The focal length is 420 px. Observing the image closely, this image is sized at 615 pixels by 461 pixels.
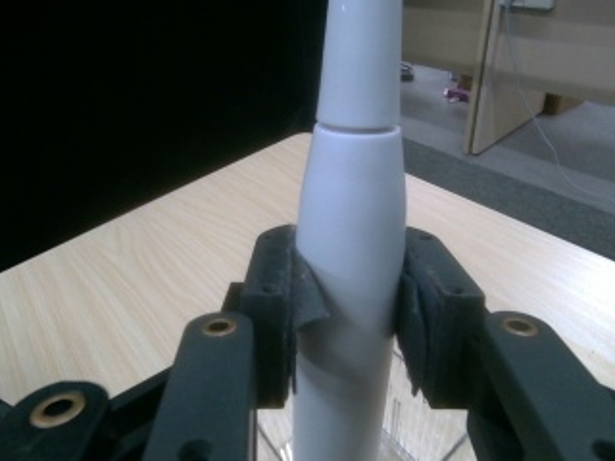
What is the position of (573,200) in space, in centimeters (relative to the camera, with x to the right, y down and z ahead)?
(94.6, -10.6, 148.2)

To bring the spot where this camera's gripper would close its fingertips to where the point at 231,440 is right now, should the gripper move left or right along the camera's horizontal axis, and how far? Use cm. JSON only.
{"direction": "left", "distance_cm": 1.7}

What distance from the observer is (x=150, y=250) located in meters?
0.504

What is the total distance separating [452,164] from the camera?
1.758m

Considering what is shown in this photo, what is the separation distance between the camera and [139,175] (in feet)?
2.292

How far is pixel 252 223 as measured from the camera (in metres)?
0.525

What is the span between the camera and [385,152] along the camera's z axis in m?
0.082

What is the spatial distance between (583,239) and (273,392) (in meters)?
1.551

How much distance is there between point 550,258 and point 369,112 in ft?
1.379

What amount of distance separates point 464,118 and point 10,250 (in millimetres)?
1955

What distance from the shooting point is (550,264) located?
0.418 metres

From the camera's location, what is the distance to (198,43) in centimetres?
67.1

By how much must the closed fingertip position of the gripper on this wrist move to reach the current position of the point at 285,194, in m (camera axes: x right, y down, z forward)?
(-0.038, -0.055, 0.455)

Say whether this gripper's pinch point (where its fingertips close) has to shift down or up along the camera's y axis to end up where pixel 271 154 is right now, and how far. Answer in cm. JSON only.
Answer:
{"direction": "up", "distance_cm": 12.6}

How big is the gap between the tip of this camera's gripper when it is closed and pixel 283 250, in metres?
0.026

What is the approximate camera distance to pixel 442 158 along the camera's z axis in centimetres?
180.4

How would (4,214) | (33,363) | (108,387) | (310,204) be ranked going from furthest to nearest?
(4,214) > (33,363) > (108,387) > (310,204)

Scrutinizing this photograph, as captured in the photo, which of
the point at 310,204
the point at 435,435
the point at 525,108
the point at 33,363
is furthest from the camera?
the point at 525,108

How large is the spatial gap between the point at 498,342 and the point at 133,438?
0.058 m

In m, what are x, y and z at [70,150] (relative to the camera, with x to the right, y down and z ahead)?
(-0.355, -0.120, 0.619)

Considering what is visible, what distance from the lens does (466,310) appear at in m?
0.073

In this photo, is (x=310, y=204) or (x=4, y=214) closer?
(x=310, y=204)

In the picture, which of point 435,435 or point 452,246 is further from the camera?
point 452,246

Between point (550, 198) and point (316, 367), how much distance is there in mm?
1664

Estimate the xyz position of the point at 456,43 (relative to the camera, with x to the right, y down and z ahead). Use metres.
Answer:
(0.572, -0.720, 1.600)

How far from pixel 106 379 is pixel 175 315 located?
0.271 feet

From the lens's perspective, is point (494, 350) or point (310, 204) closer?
point (494, 350)
